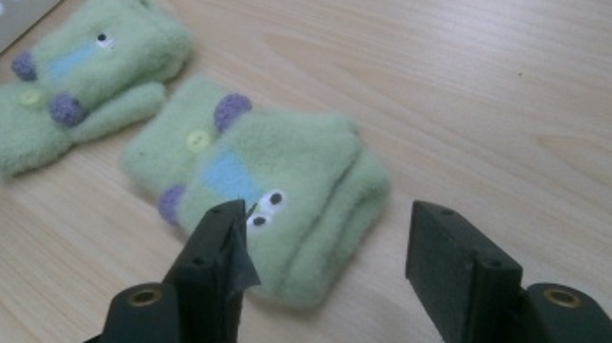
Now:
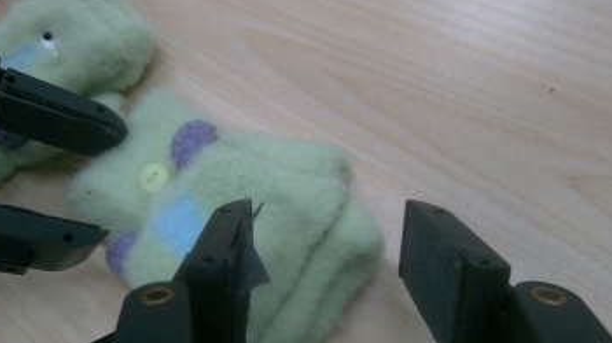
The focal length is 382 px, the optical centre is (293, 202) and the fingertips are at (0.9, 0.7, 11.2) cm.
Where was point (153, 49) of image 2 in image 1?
[189, 49]
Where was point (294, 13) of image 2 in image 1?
[307, 21]
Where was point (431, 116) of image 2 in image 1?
[423, 95]
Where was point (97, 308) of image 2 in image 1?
[146, 253]
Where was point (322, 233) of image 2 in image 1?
[342, 172]
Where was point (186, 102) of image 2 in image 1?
[221, 86]
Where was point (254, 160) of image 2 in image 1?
[283, 123]
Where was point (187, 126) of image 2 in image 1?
[228, 98]
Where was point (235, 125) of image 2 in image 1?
[261, 105]
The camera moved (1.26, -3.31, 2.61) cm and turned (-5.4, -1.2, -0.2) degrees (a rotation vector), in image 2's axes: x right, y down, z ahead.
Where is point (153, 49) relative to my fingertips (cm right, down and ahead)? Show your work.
Same point in image 1: (189, 49)
Lens distortion: small
With the camera's turn undone = (189, 49) rotated by (5.4, 1.2, 0.2) degrees = (194, 6)
Parallax in y = 6 − 49 = -43 px
Pixels from centre = 6 − 202 = -196 px
Depth = (focal length × move down − pixels from centre × move ahead) / parallax = (382 × (-3.31) − (-196) × 2.61) / (-43) = (-1264.42 − (-511.56)) / (-43) = -752.86 / (-43) = 17.5 cm
Right of the camera = (x − centre x) × depth / focal length = (153 − 293) × 17.5 / 382 = -6.4 cm
Down from the camera = (y − centre y) × depth / focal length = (49 − 202) × 17.5 / 382 = -7.0 cm
From the fingertips = (right, down, depth) − fingertips = (-6.4, -7.0, 17.5) − (0.9, 0.7, 11.2) = (-7.3, -7.7, 6.3) cm
If I closed now, would that point be between the fingertips? no
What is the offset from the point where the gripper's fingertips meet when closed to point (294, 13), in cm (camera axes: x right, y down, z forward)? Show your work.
Same point in image 1: (307, 21)
Lens distortion: small
With the camera's turn undone = (307, 21) rotated by (5.4, 1.2, 0.2) degrees = (317, -25)
Parallax in y = -25 − 13 = -38 px
Pixels from centre = -25 − 202 = -227 px
Depth = (focal length × move down − pixels from centre × move ahead) / parallax = (382 × (-3.31) − (-227) × 2.61) / (-38) = (-1264.42 − (-592.47)) / (-38) = -671.95 / (-38) = 17.7 cm
Right of the camera = (x − centre x) × depth / focal length = (294 − 293) × 17.7 / 382 = 0.0 cm
Down from the camera = (y − centre y) × depth / focal length = (13 − 202) × 17.7 / 382 = -8.8 cm
From the fingertips = (right, down, depth) − fingertips = (0.0, -8.8, 17.7) − (0.9, 0.7, 11.2) = (-0.9, -9.5, 6.5) cm
If I closed now, would that point be between the fingertips? no
